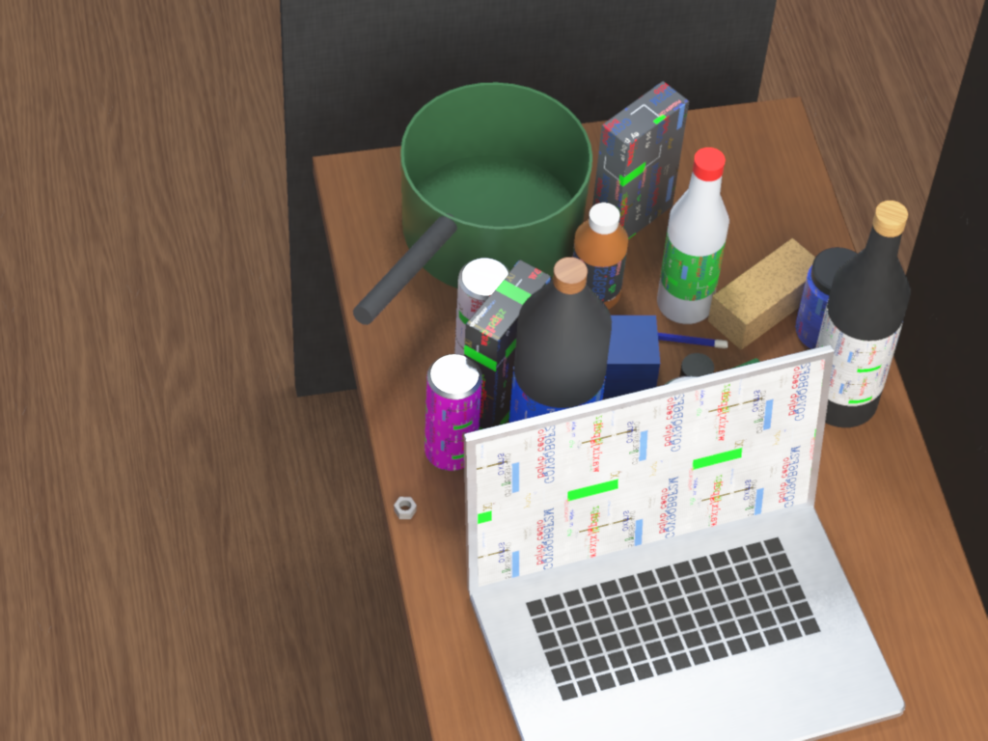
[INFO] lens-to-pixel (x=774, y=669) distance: 2.37 m.
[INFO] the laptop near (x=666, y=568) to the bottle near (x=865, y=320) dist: 0.31 m.
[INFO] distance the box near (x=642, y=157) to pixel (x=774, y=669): 0.56 m.
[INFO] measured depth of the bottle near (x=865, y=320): 2.40 m.
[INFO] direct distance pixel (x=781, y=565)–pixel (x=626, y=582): 0.15 m.
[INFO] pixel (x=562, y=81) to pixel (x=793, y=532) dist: 0.72 m.
